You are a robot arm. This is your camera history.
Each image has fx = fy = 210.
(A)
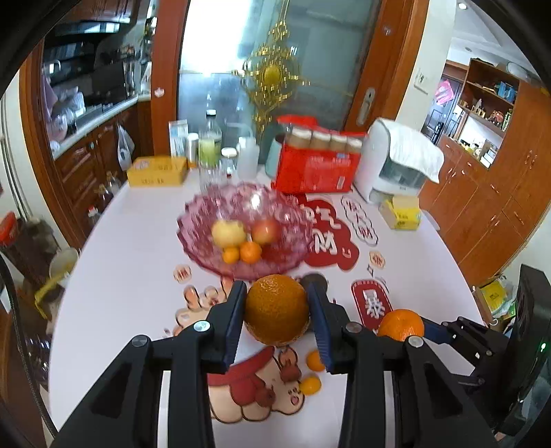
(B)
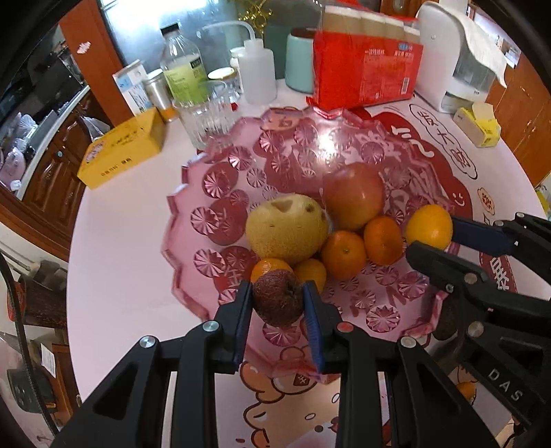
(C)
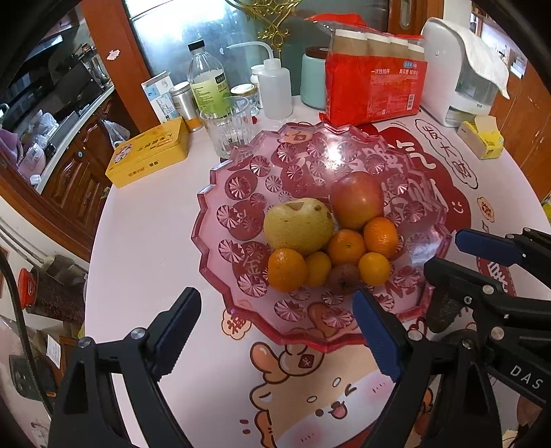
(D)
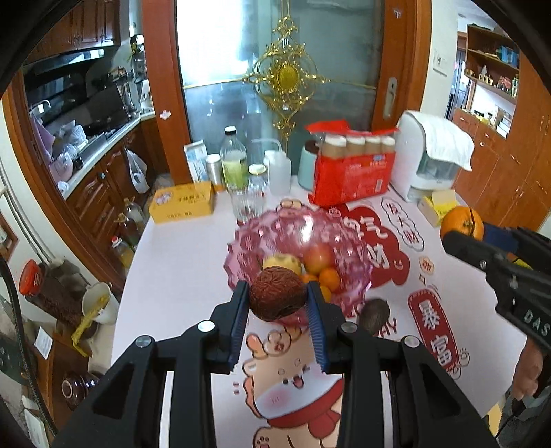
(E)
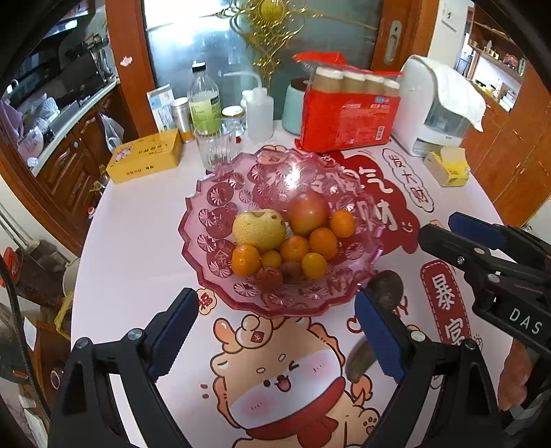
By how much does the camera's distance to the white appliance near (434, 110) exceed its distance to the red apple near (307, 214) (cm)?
5.7 centimeters more distance.
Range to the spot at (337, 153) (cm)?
Roughly 46.3 centimeters.
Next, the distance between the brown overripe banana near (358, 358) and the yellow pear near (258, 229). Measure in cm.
21.1 centimeters or so.
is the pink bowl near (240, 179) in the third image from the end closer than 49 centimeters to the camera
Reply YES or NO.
YES
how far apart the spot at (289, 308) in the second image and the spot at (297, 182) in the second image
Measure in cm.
Roughly 18.1 centimeters.
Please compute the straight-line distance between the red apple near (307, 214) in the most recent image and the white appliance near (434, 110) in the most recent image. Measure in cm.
Somewhere around 45.3 centimeters.
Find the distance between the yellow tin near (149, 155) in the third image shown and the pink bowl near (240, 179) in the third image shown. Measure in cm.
They're about 22.0 centimeters apart.
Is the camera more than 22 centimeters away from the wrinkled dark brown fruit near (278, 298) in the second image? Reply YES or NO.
NO
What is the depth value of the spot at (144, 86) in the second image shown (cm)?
26.6 centimeters.
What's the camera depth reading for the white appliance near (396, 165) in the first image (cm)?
About 58.0 centimeters from the camera.
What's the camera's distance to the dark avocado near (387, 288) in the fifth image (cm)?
24.1 centimeters, roughly.
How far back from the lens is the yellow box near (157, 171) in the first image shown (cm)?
Looks like 53.1 centimeters.
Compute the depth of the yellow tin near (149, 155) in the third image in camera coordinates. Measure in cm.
Depth: 32.7 centimeters.
